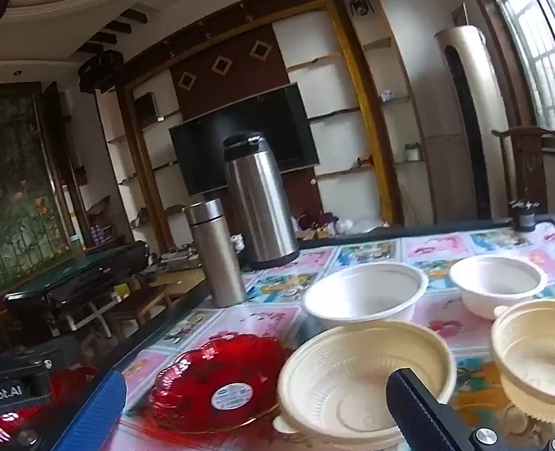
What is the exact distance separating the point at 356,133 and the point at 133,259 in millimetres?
1892

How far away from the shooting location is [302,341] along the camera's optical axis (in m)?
0.369

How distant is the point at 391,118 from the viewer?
2189 millimetres

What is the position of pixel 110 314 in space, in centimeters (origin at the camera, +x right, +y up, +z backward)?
(-93.1, -47.1, -152.0)

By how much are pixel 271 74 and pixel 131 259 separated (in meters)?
1.826

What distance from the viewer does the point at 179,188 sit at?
2.985m

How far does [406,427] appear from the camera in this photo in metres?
0.081

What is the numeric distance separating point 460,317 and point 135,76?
3330mm

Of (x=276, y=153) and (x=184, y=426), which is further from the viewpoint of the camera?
(x=276, y=153)

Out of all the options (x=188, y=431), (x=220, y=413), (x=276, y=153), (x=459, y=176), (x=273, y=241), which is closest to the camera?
(x=188, y=431)

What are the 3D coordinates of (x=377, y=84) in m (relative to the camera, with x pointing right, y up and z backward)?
(0.760, 1.088, -2.132)

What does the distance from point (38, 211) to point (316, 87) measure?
2.946 m

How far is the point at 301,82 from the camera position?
239.7 centimetres

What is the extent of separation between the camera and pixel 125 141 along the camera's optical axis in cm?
296.7

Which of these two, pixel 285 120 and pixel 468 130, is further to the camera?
pixel 285 120

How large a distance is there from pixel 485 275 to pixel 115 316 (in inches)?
66.48

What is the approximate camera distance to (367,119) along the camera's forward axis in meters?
2.261

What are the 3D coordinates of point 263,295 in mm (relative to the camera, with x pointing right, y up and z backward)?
(-23, -122, -543)

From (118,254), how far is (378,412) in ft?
6.287

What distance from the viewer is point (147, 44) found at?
266.6 centimetres

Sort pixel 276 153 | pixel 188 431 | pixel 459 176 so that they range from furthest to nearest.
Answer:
1. pixel 276 153
2. pixel 459 176
3. pixel 188 431

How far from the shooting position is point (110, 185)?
3.255 m

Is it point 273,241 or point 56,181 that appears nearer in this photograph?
point 273,241
